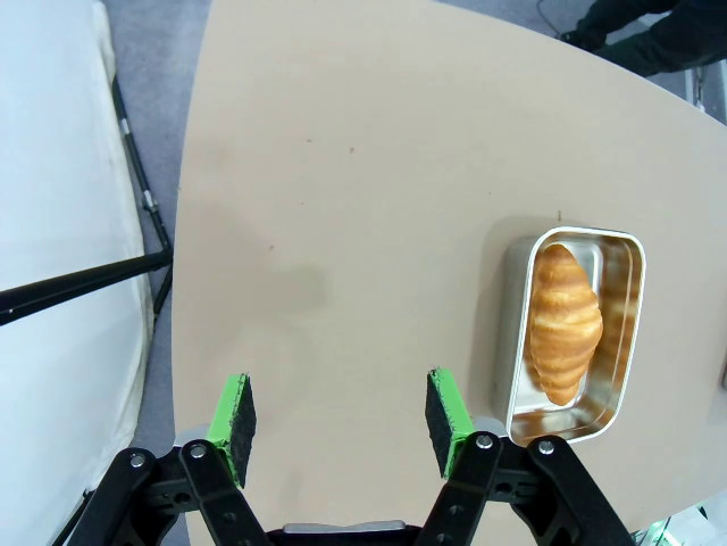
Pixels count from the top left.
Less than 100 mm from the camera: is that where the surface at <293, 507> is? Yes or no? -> No
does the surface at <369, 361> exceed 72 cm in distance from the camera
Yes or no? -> No
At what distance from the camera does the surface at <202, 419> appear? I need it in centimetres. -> About 32.6 cm
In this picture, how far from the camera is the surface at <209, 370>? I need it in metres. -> About 0.320 m
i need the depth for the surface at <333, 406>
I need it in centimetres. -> About 33.6 cm
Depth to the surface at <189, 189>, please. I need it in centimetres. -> About 29.8 cm
